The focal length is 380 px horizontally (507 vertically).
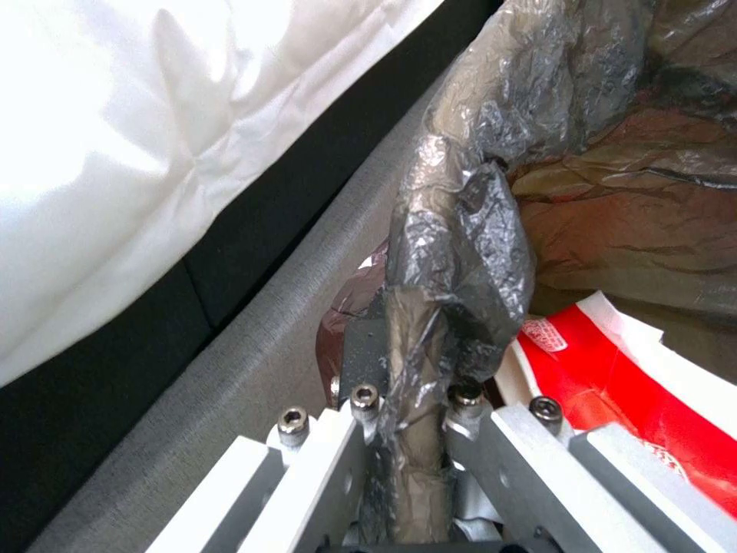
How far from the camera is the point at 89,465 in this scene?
1.066ft

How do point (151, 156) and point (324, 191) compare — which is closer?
point (151, 156)

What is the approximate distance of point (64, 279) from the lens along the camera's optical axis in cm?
20.9

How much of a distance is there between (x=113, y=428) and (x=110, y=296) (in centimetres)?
14.2

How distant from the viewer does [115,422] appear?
33.3 centimetres

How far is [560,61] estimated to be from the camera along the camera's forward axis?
12.3 cm

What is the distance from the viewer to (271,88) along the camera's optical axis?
31.2 centimetres

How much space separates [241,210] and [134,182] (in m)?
0.144

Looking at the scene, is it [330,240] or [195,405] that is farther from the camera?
[330,240]

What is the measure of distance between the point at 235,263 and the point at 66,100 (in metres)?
0.212

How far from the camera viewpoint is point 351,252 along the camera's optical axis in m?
0.554

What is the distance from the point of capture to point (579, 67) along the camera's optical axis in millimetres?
130

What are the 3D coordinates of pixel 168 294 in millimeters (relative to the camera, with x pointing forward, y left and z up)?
(336, 179, -10)

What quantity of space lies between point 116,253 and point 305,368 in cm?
28.9

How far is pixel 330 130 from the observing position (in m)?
0.447

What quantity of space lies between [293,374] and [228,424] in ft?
0.306

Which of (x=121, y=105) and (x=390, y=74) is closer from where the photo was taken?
(x=121, y=105)

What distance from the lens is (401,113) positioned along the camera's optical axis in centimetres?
59.5

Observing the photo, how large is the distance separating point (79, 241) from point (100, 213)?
16mm

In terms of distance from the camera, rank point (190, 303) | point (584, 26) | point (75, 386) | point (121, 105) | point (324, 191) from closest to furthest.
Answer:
point (584, 26), point (121, 105), point (75, 386), point (190, 303), point (324, 191)

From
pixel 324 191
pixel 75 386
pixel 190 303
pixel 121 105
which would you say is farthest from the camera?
pixel 324 191

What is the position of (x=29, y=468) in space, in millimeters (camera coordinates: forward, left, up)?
(281, 256, -107)

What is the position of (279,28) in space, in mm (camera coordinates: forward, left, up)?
(294, 69, 149)
